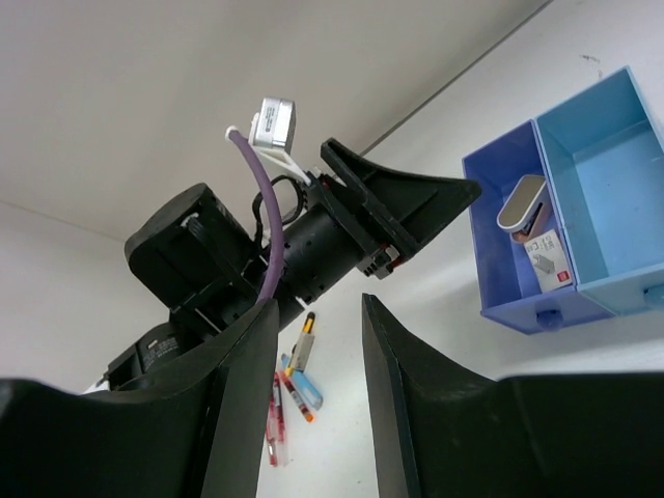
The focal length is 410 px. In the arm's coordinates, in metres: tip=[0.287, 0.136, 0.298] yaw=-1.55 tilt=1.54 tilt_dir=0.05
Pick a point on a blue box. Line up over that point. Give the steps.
Blue box: pixel (600, 139)
Spot straight below the gripper: (625, 426)
Offset right in the picture ≈ 0.080 m (measured in the arm's xy plane; from this camera angle, the point appears left of the landing spot)
Offset up in the picture ≈ 0.228 m
Picture right, in the arm's axes = (cos(yaw), sin(yaw)) = (cos(-1.55), sin(-1.55)) = (0.021, -1.000)
Picture up, in the arm's axes = (-sin(yaw), cos(yaw)) = (1.000, 0.021)
Move = offset right * picture right + offset up * picture up = 0.080 * (0.021, -1.000) + 0.228 * (1.000, 0.021) = (0.230, -0.075) m
Target = tip + move = (0.287, 0.136) + (0.230, -0.075) = (0.517, 0.061) m
Length of the move = sqrt(0.230^2 + (-0.075)^2) = 0.242 m
Lined up before moving (within 0.02 m)? 0.242 >= 0.02, so no
